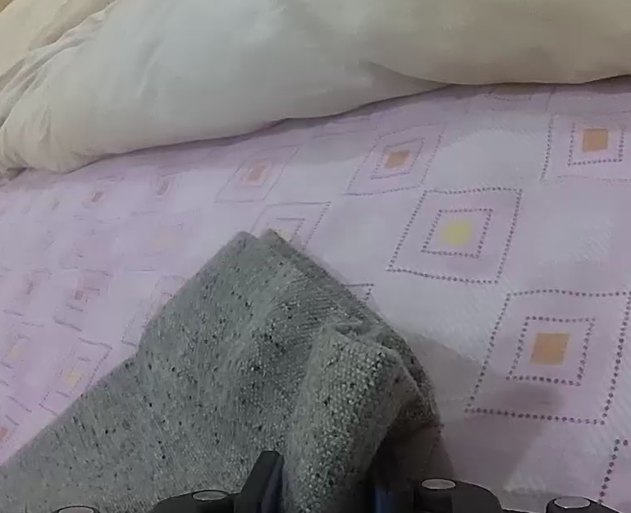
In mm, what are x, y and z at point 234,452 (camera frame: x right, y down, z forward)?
(-22, 53, 160)

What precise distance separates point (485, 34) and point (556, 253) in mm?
111

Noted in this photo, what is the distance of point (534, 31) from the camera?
0.227 m

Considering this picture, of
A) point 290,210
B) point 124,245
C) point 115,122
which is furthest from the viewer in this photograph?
point 115,122

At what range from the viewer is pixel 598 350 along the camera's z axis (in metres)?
0.149

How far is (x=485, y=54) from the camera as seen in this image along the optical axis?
24.6 cm

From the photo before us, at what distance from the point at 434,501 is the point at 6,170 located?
0.703 m

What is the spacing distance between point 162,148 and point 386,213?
0.225 meters

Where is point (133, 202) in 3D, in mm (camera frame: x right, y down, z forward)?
(-113, -36, 373)

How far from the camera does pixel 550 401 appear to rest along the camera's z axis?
0.146 meters

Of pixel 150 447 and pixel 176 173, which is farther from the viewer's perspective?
pixel 176 173

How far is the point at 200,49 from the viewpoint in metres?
0.338

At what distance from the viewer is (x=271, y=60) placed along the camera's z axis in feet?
1.018

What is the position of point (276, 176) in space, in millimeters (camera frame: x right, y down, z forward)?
(-19, -39, 298)

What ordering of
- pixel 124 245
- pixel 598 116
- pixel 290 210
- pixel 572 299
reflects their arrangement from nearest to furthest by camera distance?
pixel 572 299 < pixel 598 116 < pixel 290 210 < pixel 124 245

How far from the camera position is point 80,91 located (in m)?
0.445

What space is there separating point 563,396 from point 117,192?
32.9cm

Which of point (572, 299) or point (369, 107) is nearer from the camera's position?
point (572, 299)

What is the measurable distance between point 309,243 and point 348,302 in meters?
0.048

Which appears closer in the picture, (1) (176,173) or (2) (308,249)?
(2) (308,249)

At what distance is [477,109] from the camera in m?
0.256

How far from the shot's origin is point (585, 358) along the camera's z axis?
150 millimetres

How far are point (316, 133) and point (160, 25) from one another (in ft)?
0.465
